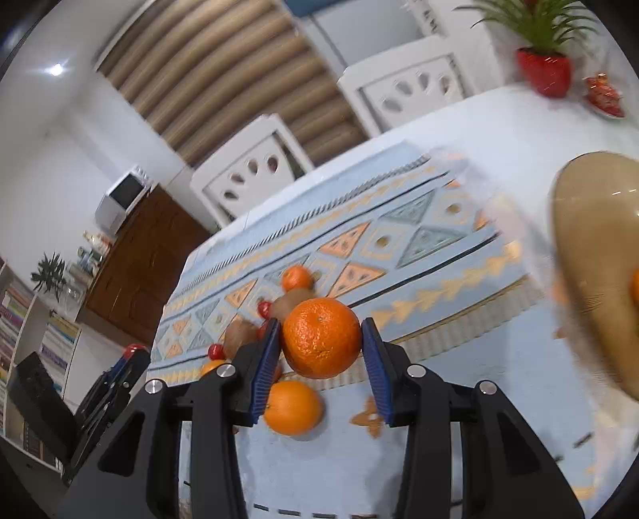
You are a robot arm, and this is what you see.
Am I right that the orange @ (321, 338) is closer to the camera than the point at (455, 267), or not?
yes
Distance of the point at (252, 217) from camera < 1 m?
yes
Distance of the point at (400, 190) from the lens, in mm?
331 mm
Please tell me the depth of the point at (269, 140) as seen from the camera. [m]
0.653 m
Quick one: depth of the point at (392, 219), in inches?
12.2 in
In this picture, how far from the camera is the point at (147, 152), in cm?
148.7 cm
